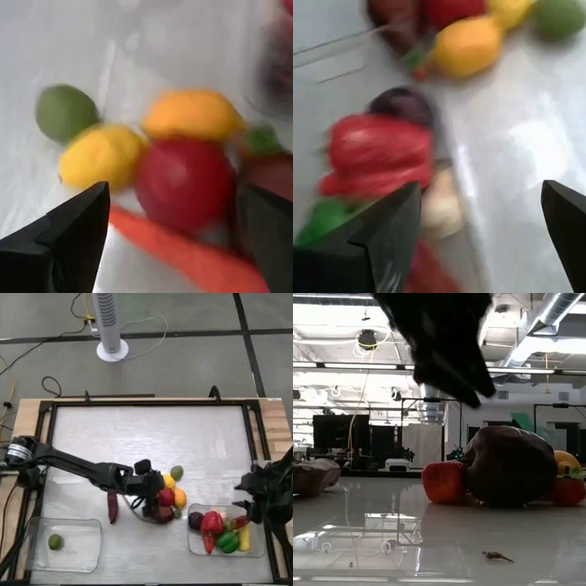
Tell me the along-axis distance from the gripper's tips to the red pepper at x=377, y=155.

8.1 centimeters

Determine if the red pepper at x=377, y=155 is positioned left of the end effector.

yes

